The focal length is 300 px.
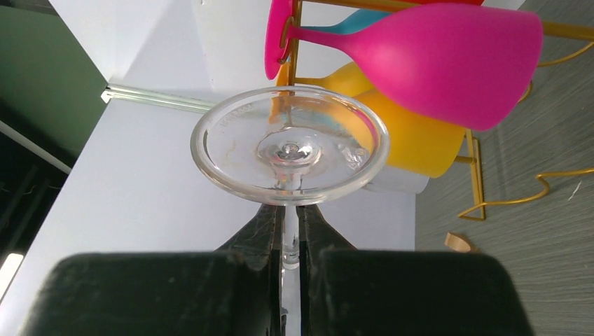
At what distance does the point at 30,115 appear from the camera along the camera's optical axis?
1.661 m

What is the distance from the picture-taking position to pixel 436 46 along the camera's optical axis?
189mm

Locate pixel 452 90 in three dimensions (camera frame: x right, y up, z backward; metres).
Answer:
(0.100, 0.051, -0.196)

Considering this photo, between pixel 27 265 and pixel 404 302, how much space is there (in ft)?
3.227

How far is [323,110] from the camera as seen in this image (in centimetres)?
12.3

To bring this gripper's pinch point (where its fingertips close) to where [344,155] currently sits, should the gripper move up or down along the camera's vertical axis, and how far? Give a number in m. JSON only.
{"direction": "up", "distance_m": 0.022}

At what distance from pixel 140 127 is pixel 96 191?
218 millimetres

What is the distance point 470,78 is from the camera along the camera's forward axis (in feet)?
0.620

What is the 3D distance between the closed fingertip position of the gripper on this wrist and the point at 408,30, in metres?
0.139

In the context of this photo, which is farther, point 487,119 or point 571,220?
point 571,220

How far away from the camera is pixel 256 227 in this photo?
0.328ft

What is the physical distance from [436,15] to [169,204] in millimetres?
779

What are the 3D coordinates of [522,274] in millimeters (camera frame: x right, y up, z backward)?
(287, -134, -384)

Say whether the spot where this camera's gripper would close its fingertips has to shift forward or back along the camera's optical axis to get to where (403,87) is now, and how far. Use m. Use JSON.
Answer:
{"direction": "forward", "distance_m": 0.060}

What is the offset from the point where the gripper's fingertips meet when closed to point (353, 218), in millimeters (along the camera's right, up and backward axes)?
(153, -118, -683)

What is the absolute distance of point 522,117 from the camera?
0.436 m

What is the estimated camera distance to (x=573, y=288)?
31.4 cm

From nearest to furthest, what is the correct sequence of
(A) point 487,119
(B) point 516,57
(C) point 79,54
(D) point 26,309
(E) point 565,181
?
(B) point 516,57 < (A) point 487,119 < (E) point 565,181 < (D) point 26,309 < (C) point 79,54

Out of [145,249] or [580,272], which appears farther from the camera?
[145,249]

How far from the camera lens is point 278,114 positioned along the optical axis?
0.399 ft

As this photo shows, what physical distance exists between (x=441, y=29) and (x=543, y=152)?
30.4 centimetres

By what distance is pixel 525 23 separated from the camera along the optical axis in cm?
18.5

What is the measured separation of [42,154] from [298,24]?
238.8 centimetres

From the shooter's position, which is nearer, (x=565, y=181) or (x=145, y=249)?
(x=565, y=181)

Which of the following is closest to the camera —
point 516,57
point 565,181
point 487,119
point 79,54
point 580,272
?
point 516,57

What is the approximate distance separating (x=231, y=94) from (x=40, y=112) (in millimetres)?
1424

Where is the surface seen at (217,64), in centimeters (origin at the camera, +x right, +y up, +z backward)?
(-20.6, 26.7, -76.7)
